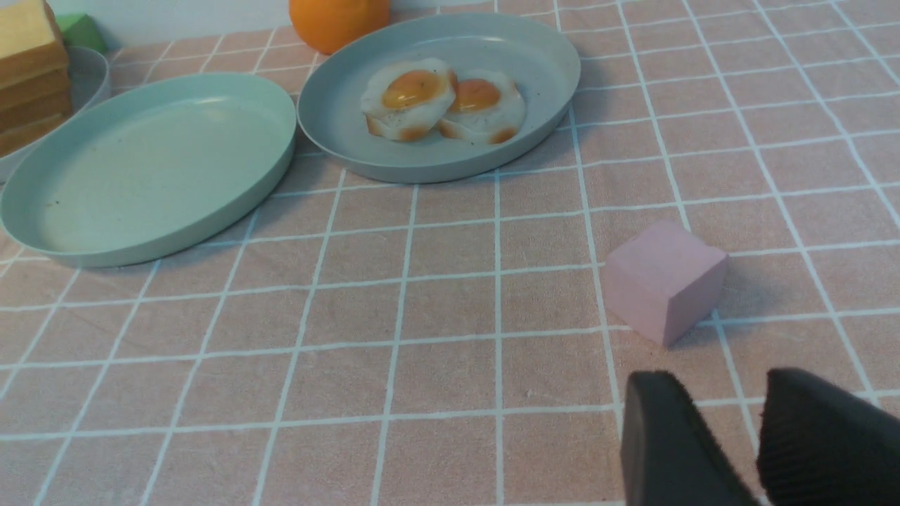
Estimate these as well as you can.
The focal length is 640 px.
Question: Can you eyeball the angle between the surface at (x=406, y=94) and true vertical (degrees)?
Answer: 72

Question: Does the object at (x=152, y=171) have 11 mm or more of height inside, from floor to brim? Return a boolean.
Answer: true

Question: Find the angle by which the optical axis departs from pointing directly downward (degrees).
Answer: 46

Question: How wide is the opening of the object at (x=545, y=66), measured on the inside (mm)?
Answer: 179

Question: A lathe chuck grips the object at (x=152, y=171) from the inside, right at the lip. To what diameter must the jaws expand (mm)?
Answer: 180

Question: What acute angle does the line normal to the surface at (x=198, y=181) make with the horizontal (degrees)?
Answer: 89

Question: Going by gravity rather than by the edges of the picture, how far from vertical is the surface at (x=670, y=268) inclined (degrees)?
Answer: 89

